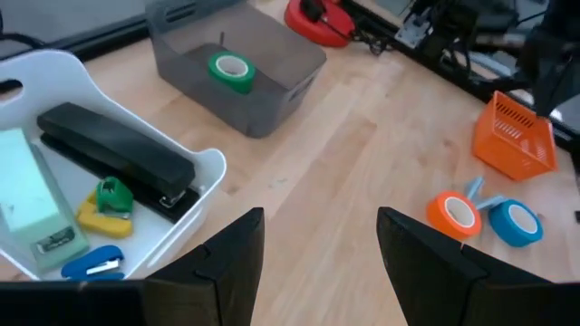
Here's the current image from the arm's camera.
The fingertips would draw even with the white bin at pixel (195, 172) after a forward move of 141 millimetres.
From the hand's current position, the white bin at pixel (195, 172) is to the left.
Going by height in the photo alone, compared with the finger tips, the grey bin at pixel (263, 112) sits higher.
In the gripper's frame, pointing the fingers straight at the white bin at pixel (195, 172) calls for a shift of 95 millimetres to the left and 37 millimetres down.
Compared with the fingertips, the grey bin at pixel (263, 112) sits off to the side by 44 millimetres to the left.
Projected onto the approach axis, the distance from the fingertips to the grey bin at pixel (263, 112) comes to 237 millimetres.
